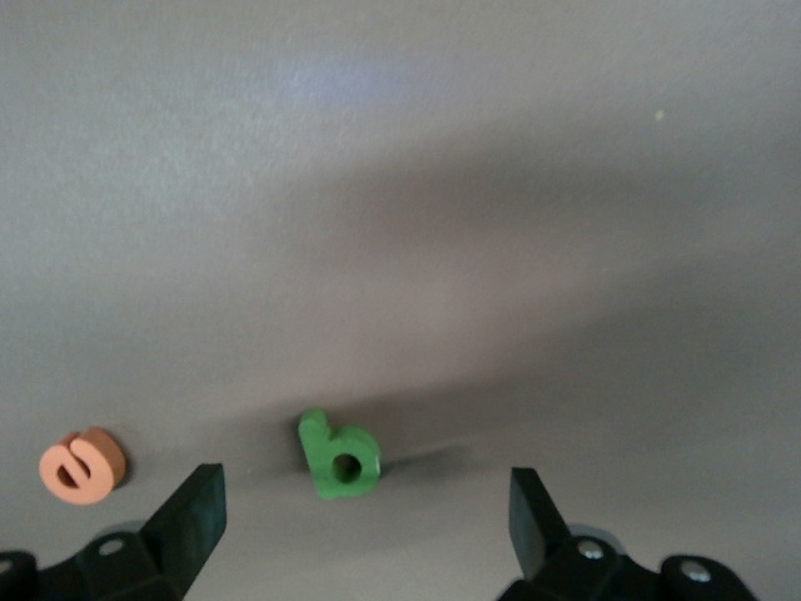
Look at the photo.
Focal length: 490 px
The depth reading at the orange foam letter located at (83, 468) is 16.7 cm.
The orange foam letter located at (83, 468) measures 2.7 cm across.
